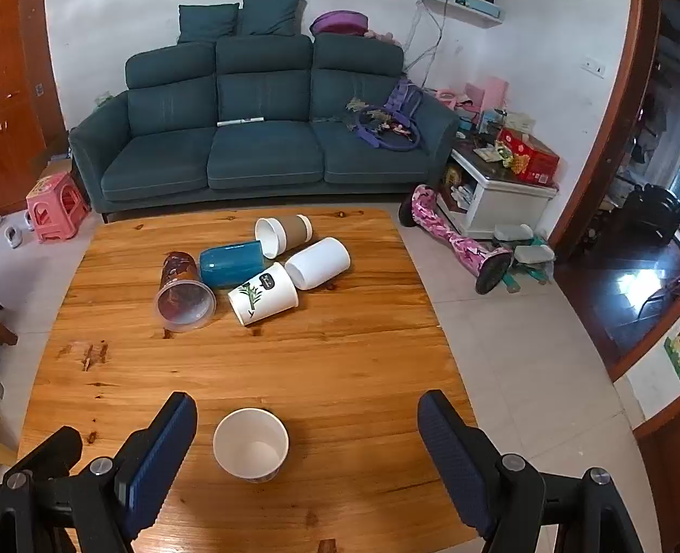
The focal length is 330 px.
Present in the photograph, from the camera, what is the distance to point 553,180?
5.189ft

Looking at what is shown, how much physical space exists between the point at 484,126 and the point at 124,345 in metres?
2.307

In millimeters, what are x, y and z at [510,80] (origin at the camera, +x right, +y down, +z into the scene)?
(1154, -1318, 1740)

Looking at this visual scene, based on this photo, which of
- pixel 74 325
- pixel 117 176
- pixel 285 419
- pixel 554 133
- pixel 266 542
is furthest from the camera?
pixel 554 133

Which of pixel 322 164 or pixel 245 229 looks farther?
pixel 322 164

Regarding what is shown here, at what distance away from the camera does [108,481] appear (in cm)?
5.5

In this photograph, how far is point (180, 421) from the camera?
8.8 centimetres

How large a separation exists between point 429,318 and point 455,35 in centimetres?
228.8

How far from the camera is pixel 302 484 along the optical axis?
317 millimetres

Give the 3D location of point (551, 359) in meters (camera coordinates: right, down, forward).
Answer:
(0.988, 0.352, 1.286)

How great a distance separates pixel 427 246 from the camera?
169.5 centimetres

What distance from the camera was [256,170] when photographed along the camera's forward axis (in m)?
1.461

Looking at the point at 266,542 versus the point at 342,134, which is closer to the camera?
the point at 266,542

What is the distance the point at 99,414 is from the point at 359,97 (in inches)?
78.11

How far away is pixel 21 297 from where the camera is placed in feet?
3.724

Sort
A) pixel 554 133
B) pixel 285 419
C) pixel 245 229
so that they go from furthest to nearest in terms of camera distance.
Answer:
pixel 554 133 > pixel 245 229 > pixel 285 419

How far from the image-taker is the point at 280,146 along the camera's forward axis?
1.545 meters

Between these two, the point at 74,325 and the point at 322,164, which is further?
the point at 322,164

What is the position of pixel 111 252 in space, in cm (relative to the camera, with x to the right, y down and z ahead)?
(-43.9, -5.6, 53.7)

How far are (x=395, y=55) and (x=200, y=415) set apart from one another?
7.009 ft

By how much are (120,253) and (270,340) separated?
1.172 feet

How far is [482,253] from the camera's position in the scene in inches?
55.29

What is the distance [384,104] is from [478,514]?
6.941 ft
